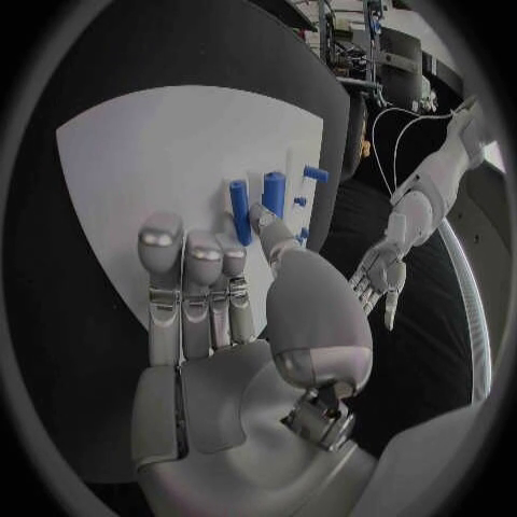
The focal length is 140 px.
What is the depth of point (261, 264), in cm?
23.6
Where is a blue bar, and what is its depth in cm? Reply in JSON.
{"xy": [318, 175], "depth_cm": 21.0}
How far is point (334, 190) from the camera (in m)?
0.537
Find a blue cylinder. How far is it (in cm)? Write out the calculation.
Location: (274, 196)
Edge pixels: (263, 193), (285, 195)
Size in pixels = √((285 − 263)² + (195 − 193)²) = 22 px
Real size ≈ 2.4 cm
Depth = focal length × real size / size in pixels = 140 × 2.4 / 22 = 15.3 cm
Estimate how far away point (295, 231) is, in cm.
30.2
